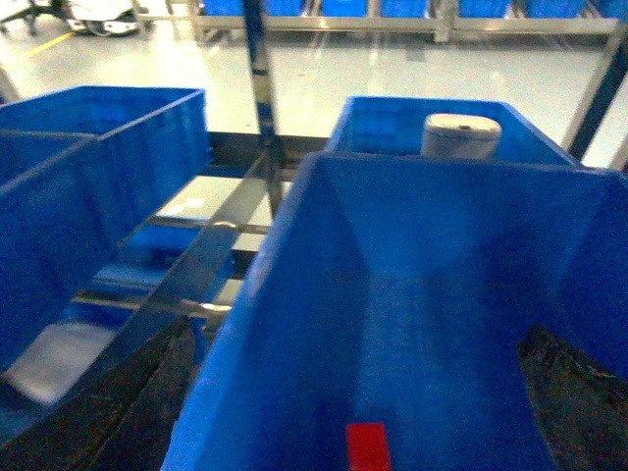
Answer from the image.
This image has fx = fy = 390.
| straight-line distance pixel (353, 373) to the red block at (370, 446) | 12 centimetres |
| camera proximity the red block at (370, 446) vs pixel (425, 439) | the red block at (370, 446) |
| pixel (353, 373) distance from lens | 42 centimetres |
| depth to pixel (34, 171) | 43 centimetres |
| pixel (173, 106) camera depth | 74 centimetres |
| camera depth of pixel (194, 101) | 83 centimetres |
